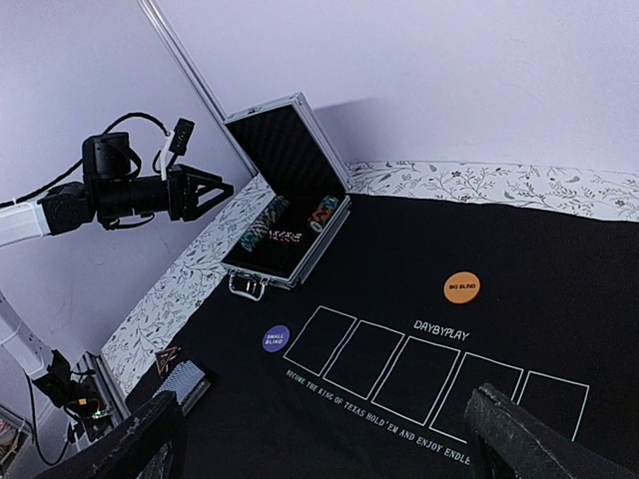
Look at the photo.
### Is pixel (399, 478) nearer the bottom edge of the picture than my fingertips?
yes

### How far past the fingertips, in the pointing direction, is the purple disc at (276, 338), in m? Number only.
0.318

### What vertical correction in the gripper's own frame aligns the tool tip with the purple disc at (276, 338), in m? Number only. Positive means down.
0.258

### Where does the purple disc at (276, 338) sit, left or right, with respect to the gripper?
left

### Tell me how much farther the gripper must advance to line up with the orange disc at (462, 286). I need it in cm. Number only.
28.1

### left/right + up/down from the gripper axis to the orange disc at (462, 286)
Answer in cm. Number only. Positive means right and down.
(18.2, 14.5)

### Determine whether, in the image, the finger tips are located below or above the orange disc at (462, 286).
below

